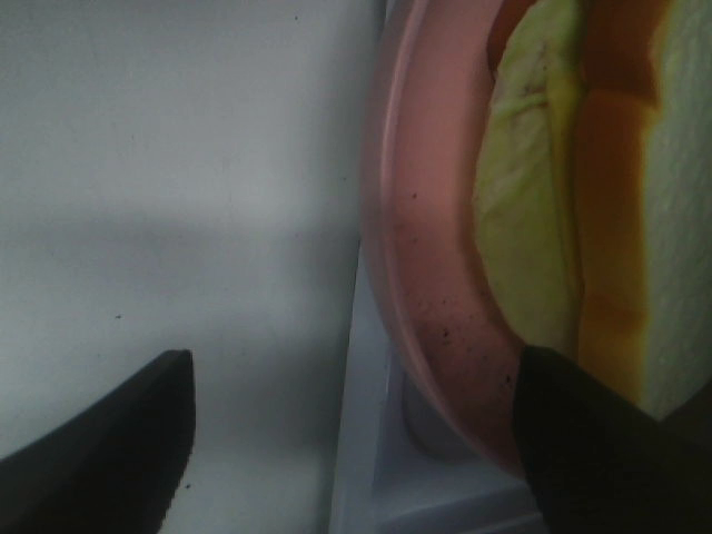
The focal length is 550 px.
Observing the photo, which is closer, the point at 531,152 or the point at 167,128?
the point at 531,152

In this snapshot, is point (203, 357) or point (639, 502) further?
point (203, 357)

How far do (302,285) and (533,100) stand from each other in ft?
0.366

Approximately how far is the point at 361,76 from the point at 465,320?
0.349 ft

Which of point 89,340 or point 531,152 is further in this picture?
point 89,340

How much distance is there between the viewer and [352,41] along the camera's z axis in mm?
216

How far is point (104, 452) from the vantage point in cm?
7.9

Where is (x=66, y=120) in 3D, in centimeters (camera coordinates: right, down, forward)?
(-9.2, -4.0, 17.9)

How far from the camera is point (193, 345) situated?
0.209 metres

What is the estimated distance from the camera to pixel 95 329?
0.632 feet

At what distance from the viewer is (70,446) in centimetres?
7.9

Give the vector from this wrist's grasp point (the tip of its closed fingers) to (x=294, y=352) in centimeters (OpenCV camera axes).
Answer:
(-2.6, 1.3, 10.8)

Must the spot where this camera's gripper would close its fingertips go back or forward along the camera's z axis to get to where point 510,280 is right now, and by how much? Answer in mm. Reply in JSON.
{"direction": "forward", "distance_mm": 56}

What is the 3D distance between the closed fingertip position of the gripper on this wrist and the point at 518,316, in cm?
7.9

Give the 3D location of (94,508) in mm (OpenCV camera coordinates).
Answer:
(-35, 36, 76)

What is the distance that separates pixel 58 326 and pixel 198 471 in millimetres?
79

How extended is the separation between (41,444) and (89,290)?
120 millimetres

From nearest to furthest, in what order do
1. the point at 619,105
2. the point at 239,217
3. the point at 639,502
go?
1. the point at 639,502
2. the point at 619,105
3. the point at 239,217

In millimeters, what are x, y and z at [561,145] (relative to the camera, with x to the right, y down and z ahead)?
(62, -30, 169)

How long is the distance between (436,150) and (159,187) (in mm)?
97

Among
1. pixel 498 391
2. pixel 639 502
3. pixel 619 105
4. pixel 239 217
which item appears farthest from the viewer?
pixel 239 217

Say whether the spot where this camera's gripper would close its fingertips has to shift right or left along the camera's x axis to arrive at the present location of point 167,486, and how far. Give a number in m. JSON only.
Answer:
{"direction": "left", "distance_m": 0.035}

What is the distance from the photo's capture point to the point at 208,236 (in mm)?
204

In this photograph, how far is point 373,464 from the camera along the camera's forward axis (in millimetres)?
198

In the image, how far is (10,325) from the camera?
0.181 m

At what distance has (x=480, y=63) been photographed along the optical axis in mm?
170

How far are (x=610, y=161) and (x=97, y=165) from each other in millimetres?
160
